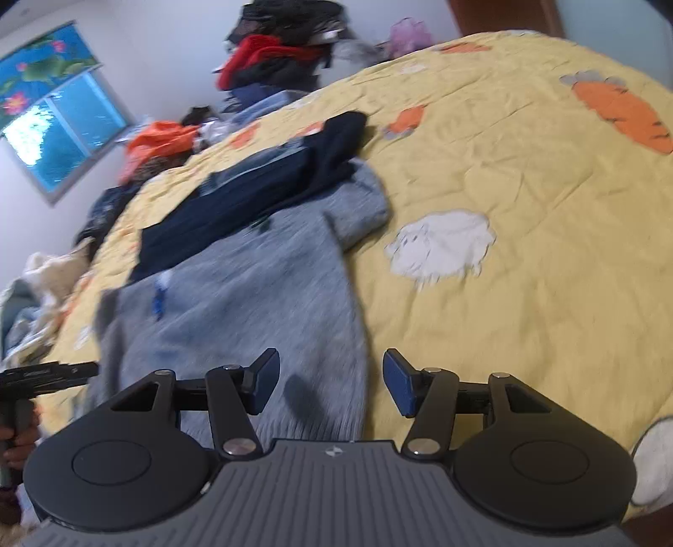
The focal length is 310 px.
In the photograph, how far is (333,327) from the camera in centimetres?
18.1

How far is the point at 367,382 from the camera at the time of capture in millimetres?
152

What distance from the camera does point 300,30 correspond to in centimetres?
151.4

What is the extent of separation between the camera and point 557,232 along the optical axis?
5.93 inches

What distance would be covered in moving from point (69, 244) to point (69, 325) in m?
1.832

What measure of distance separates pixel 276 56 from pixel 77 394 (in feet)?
6.285

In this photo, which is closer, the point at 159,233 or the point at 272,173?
the point at 272,173

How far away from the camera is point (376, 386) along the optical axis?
0.150 meters

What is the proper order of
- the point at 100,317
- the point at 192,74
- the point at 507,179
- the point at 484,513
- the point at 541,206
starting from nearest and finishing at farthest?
the point at 484,513 < the point at 541,206 < the point at 507,179 < the point at 100,317 < the point at 192,74

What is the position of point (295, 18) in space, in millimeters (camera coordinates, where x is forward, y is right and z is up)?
(1516, -247, 1741)

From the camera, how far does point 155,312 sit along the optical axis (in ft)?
1.034

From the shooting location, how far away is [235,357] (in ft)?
0.670

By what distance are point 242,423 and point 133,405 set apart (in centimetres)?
3.5

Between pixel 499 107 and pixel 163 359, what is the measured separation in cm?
42.3

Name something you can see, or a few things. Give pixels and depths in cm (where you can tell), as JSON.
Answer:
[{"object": "window", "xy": [62, 126]}, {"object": "navy garment", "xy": [261, 185], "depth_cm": 33.6}, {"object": "sweater", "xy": [252, 302], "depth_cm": 22.2}, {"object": "bedspread", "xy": [526, 252], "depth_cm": 15.5}]

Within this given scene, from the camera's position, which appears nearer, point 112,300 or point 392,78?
point 112,300

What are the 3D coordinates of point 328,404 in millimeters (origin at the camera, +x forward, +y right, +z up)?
(150, -2, -62)

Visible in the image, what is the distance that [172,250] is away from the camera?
1.284 feet
